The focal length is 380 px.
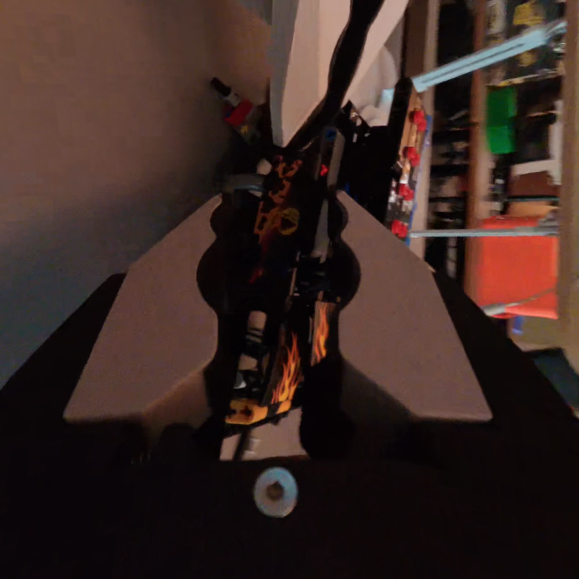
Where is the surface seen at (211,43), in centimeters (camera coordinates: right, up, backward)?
(-3.8, 11.9, -16.4)

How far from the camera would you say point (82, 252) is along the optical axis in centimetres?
12.9

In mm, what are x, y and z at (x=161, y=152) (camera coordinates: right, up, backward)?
(-55, 59, -151)

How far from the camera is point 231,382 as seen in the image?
140mm

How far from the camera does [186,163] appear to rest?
0.16 m

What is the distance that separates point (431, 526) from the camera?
5.2 cm

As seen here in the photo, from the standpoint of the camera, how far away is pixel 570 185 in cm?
22.9

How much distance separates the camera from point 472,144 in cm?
152.0

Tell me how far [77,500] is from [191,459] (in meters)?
0.01

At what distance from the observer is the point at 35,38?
4.10 inches

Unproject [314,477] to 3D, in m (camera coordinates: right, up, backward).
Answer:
(0.003, -0.024, -0.056)

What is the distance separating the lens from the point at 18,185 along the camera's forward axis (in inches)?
4.28

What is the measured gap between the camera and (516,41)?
0.26 m
